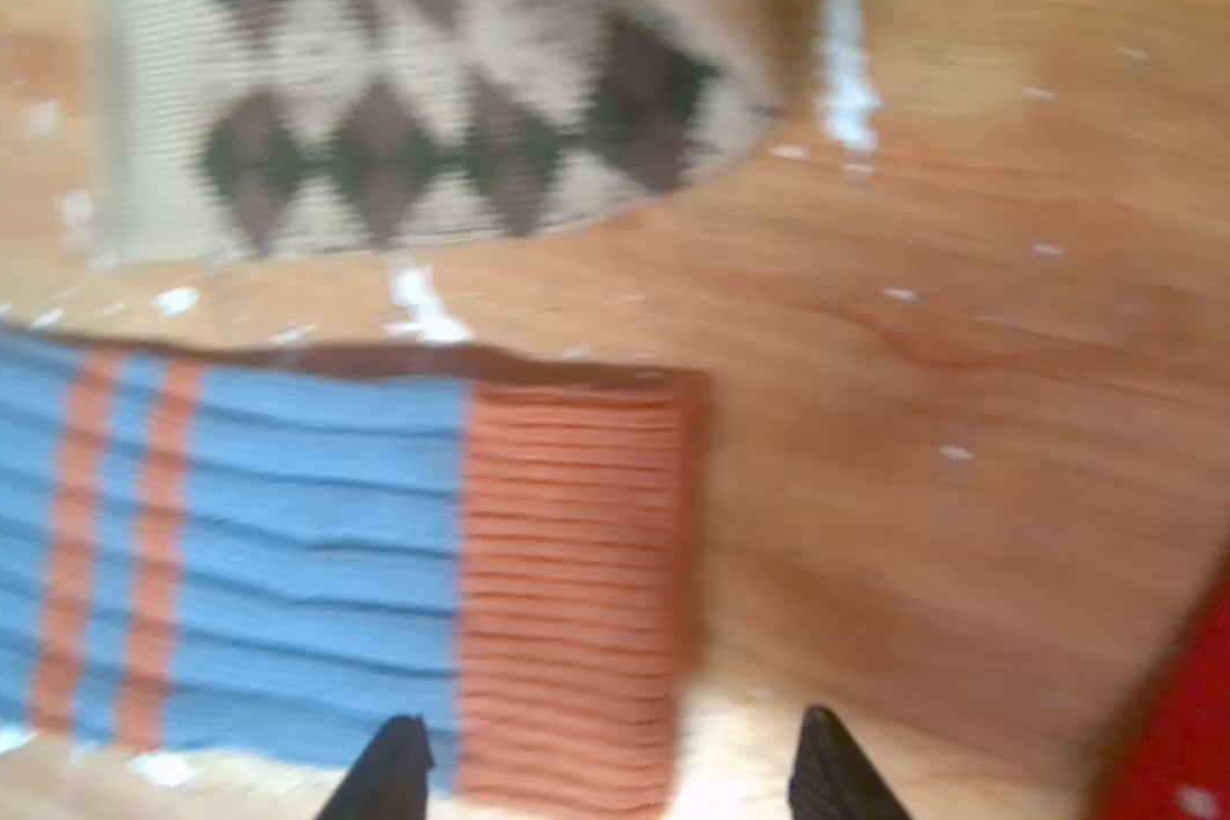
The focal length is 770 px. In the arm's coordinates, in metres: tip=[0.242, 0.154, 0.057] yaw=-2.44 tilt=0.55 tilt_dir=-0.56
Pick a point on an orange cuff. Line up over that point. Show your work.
Orange cuff: at (571, 597)
Going straight down, the gripper lands at: (663, 636)
Gap right in the image ≈ -0.018 m
Gap up in the image ≈ 0.005 m
Image right, in the arm's axes = (cos(yaw), sin(yaw)) = (cos(-2.44), sin(-2.44)) = (-0.764, -0.645)
Image up, in the arm's axes = (-sin(yaw), cos(yaw)) = (0.645, -0.764)
Move = gap right × image right + gap up × image up = -0.018 × (-0.764, -0.645) + 0.005 × (0.645, -0.764) = (0.017, 0.008) m
Goal = tip + move = (0.242, 0.154) + (0.017, 0.008) = (0.259, 0.162) m
Length of the move = √(0.017² + 0.008²) = 0.019 m
Lined up to begin with (within 0.02 m)? 0.019 < 0.02, so yes
